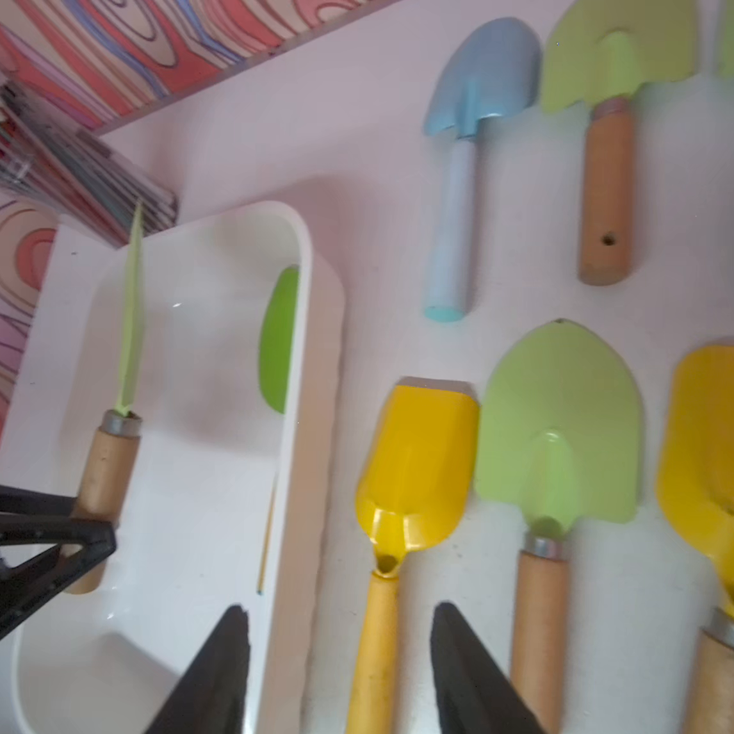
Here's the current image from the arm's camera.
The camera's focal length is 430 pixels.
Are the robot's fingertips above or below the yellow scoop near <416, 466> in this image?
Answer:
below
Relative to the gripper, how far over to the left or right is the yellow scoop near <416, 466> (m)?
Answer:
0.042 m right
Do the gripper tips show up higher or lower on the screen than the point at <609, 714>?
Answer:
higher
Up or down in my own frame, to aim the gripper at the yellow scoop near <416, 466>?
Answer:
down
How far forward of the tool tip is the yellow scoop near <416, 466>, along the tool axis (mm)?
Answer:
136 mm
